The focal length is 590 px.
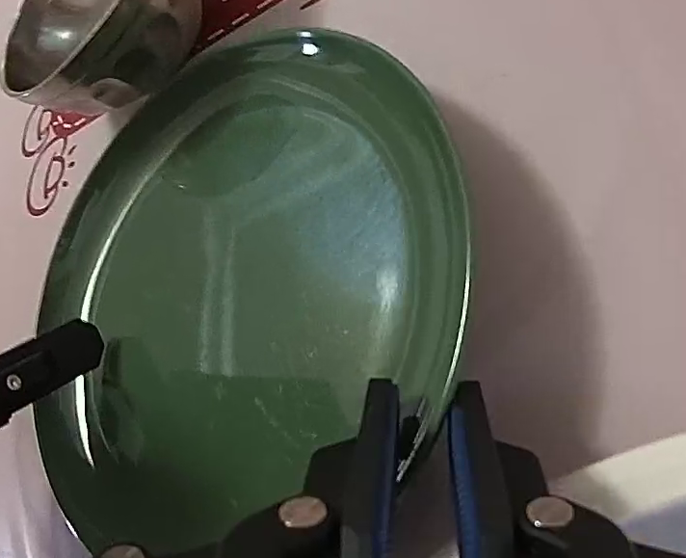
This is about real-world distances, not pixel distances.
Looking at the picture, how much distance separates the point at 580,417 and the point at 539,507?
0.061 metres

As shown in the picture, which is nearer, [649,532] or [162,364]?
[649,532]

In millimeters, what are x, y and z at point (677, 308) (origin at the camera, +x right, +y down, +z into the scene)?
(79, 8, 124)

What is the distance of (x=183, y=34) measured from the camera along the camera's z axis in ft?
0.689

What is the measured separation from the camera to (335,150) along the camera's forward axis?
0.167 metres

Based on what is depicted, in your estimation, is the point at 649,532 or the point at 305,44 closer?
the point at 649,532

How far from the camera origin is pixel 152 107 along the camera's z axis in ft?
0.672

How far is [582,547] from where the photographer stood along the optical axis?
0.219ft

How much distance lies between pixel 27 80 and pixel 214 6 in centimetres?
9.0

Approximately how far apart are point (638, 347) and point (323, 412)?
3.19 inches

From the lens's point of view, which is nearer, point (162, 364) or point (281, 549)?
point (281, 549)

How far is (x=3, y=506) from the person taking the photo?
0.823 ft

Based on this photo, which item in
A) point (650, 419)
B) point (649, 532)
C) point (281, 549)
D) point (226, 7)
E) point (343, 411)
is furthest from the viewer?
point (226, 7)

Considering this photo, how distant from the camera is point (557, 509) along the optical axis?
3.01 inches

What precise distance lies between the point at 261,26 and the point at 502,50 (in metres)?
0.103

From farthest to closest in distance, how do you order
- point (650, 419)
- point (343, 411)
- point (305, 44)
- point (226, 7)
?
point (226, 7) > point (305, 44) > point (343, 411) > point (650, 419)

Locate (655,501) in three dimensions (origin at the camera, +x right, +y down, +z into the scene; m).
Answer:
(0.058, 0.044, 0.096)

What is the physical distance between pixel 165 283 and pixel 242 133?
0.185 ft

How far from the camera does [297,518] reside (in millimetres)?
79

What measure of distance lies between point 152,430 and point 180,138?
0.335ft

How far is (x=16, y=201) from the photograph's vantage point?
294 mm

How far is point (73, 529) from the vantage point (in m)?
0.166

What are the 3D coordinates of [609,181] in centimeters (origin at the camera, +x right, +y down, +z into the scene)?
(6.8, -2.5, 13.9)
